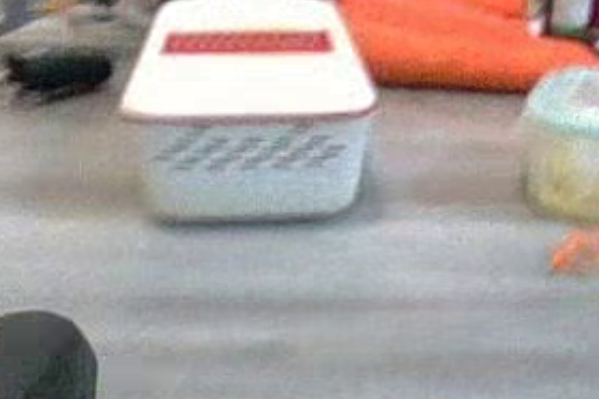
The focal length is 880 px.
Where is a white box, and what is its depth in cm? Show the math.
Location: (247, 106)
Opposite edges: (123, 92), (376, 92)
Span in the image = 376 − 123 = 253 px
True span ≈ 10.1 cm
Depth = focal length × true span / span in the image = 880 × 10.1 / 253 = 35.1 cm
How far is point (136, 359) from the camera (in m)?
0.277
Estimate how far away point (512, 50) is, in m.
0.521
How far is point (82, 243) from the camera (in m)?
0.351
